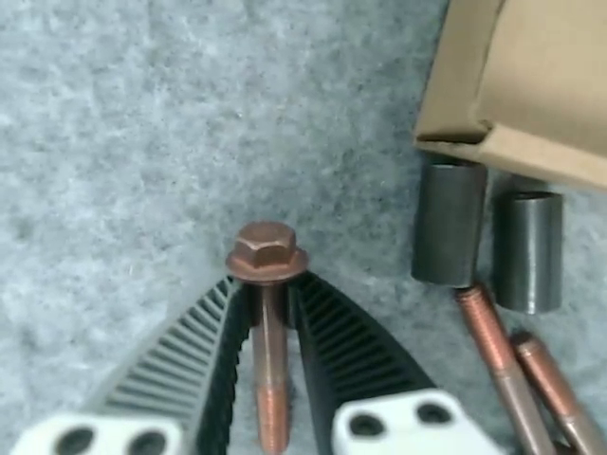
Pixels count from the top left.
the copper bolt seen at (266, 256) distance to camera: 4.3 inches
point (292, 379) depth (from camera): 5.5 inches
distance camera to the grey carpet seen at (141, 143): 5.2 inches
